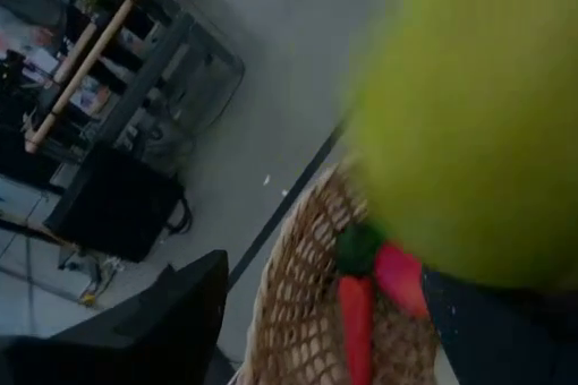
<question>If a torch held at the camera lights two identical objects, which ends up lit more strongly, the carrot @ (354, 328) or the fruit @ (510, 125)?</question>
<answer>the fruit</answer>
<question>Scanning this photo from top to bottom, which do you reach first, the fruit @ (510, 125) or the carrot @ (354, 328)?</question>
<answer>the fruit</answer>
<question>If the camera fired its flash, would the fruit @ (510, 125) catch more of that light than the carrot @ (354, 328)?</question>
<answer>yes</answer>
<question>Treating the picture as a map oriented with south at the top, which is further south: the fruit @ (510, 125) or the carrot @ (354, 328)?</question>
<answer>the fruit</answer>
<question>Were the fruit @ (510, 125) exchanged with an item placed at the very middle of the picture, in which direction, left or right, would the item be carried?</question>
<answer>right</answer>
